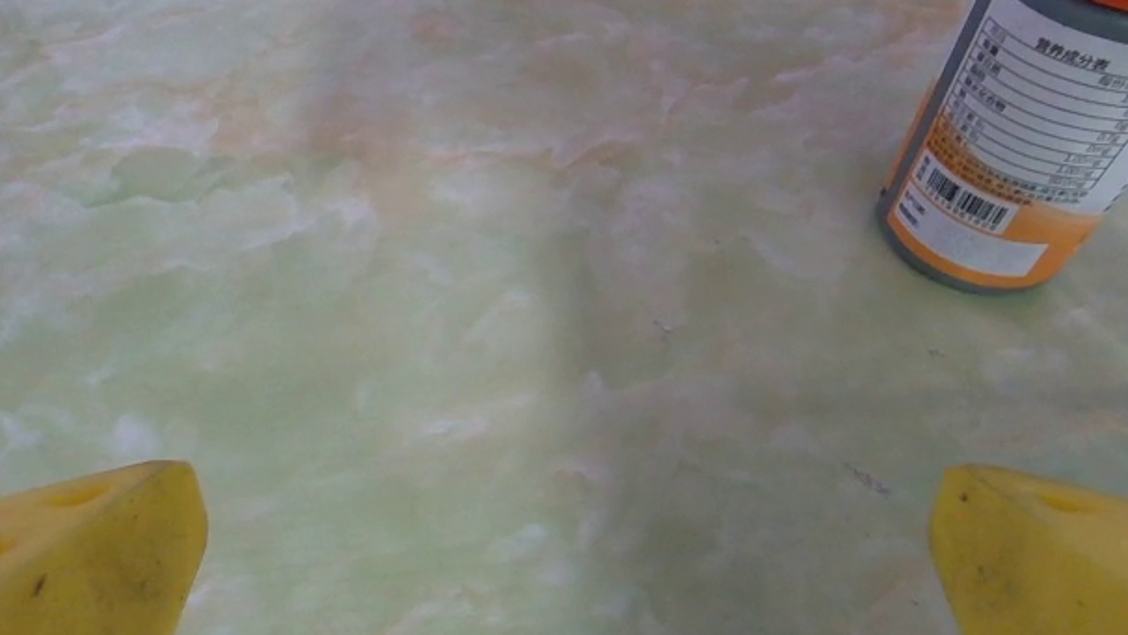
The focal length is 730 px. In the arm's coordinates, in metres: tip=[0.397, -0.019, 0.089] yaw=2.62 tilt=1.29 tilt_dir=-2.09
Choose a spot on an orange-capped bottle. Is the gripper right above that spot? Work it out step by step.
Orange-capped bottle: pixel (1030, 135)
Where the gripper would land: (565, 632)
Error right in the image ≈ 0.106 m
Error up in the image ≈ 0.090 m
Image right, in the arm's axes = (cos(yaw), sin(yaw)) = (cos(2.62), sin(2.62)) = (-0.867, 0.498)
Image up, in the arm's axes = (-sin(yaw), cos(yaw)) = (-0.498, -0.867)
Move = error right × image right + error up × image up = 0.106 × (-0.867, 0.498) + 0.090 × (-0.498, -0.867) = (-0.137, -0.025) m
Goal = tip + move = (0.397, -0.019) + (-0.137, -0.025) = (0.260, -0.044) m
Distance to move = √((-0.137)² + (-0.025)²) = 0.139 m
Lined up (within 0.02 m)? 0.139 ≥ 0.02, so no
